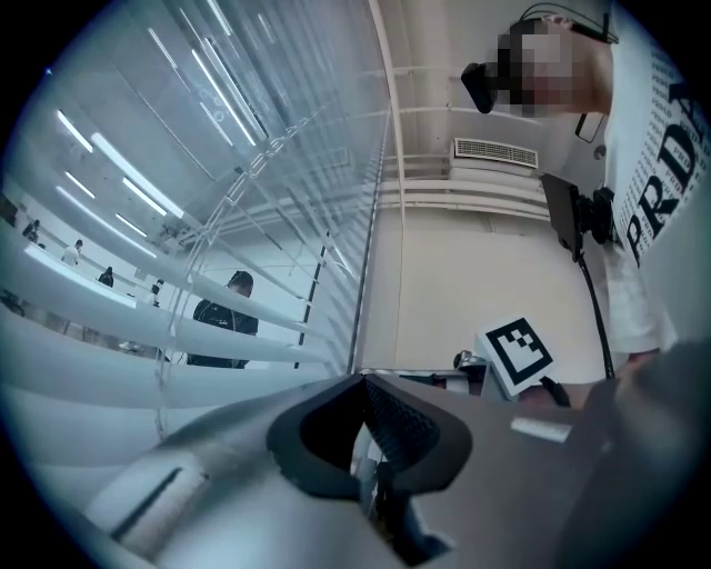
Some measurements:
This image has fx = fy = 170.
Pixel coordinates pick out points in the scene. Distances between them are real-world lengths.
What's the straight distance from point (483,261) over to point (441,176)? 1.07 m.
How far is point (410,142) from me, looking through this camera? 1.50 m.
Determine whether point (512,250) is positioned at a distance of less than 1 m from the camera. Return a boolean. False
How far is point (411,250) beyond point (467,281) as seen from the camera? 0.22 m.
